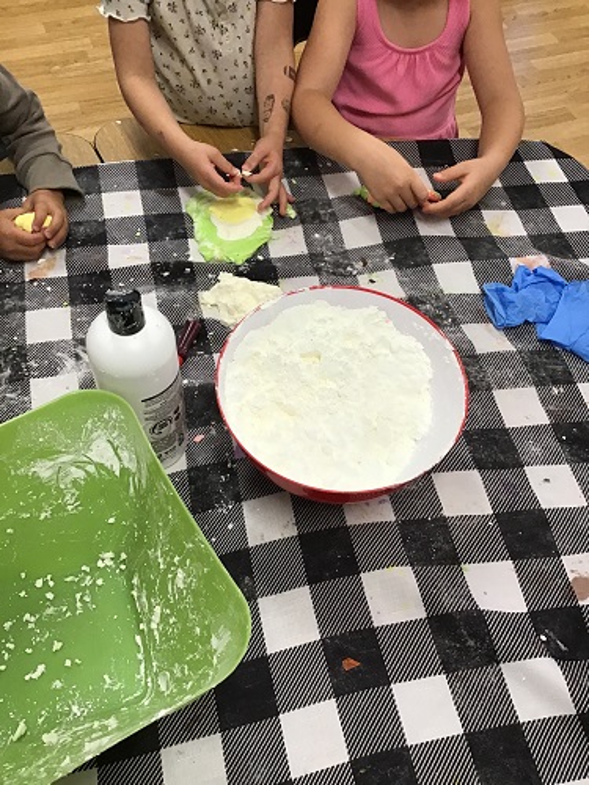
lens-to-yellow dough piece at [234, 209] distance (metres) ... 1.39
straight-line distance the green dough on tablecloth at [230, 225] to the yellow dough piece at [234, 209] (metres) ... 0.03
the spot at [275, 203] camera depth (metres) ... 1.39
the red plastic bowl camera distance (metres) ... 1.20
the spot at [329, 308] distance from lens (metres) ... 1.21
